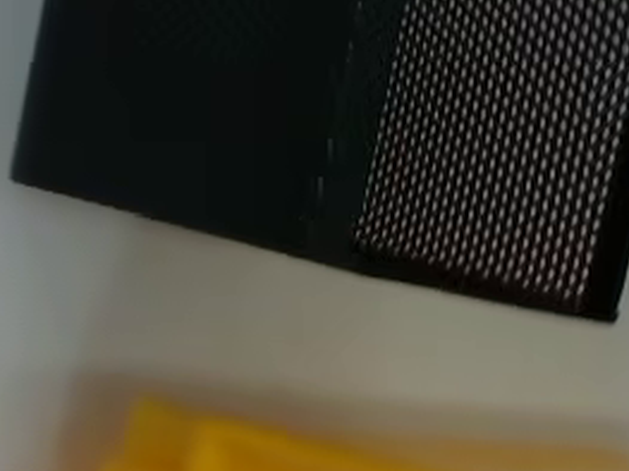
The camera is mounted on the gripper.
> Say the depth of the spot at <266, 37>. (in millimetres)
~253 millimetres
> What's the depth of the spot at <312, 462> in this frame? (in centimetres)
~27.4 centimetres
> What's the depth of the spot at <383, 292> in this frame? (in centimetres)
~38.5 centimetres
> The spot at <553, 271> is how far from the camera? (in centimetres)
~28.0 centimetres
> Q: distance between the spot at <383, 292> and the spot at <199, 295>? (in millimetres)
~58 millimetres
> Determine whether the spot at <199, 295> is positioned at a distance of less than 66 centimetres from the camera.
Yep
